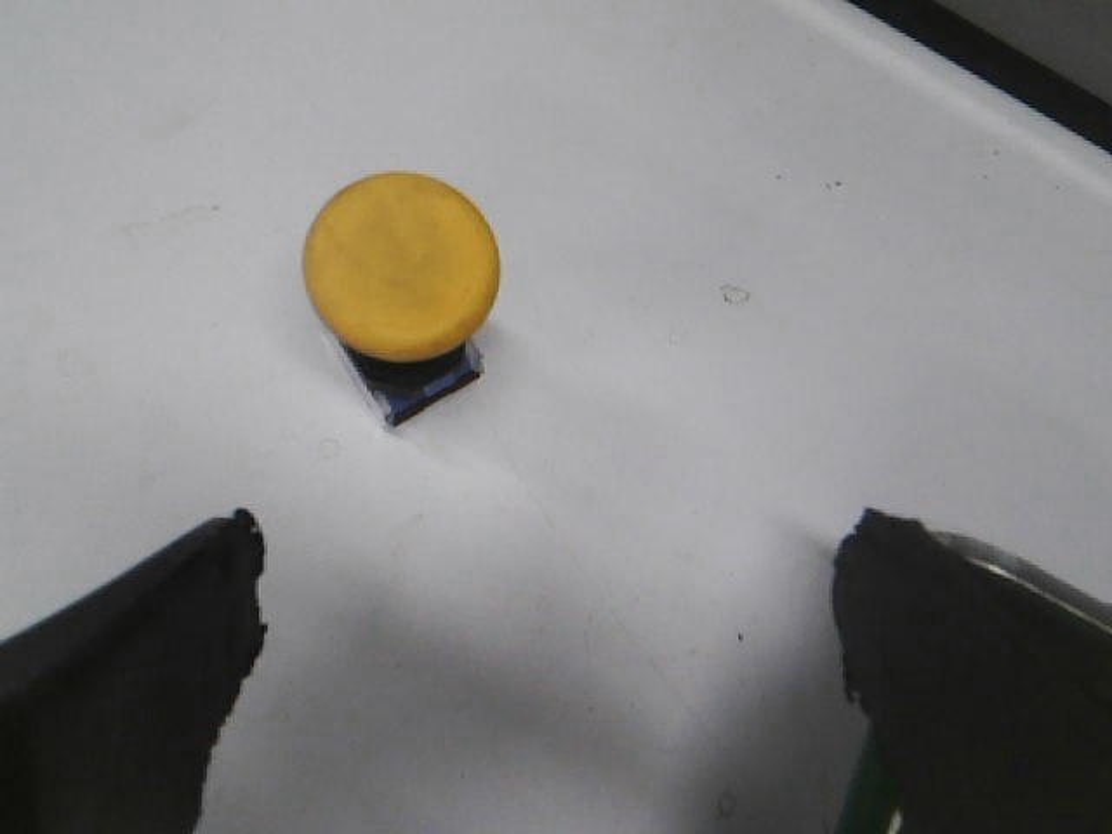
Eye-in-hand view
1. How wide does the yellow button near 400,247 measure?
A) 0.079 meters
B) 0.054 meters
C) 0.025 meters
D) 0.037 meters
D)
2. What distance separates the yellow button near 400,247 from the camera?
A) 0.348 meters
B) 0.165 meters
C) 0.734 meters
B)
